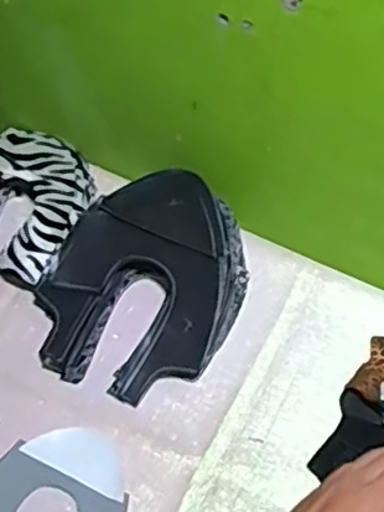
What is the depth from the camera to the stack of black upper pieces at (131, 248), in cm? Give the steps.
Opposite edges: (136, 179), (136, 406)
Real size parallel to the image plane ≈ 24.0 cm
Size in the image = 406 − 179 = 227 px
Focal length ≈ 740 px
Depth = focal length × real size ÷ size in the image = 740 × 24.0 ÷ 227 = 78.2 cm
